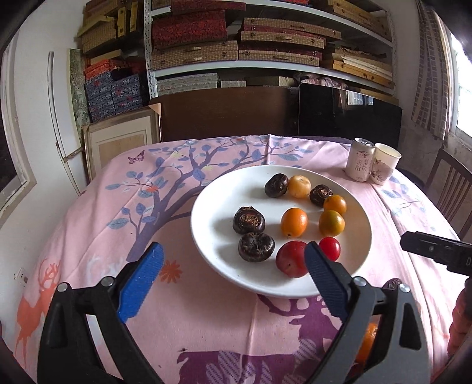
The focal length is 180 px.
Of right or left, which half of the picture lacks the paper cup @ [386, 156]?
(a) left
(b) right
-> a
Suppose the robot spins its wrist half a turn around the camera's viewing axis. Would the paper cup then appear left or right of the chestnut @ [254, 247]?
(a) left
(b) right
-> a
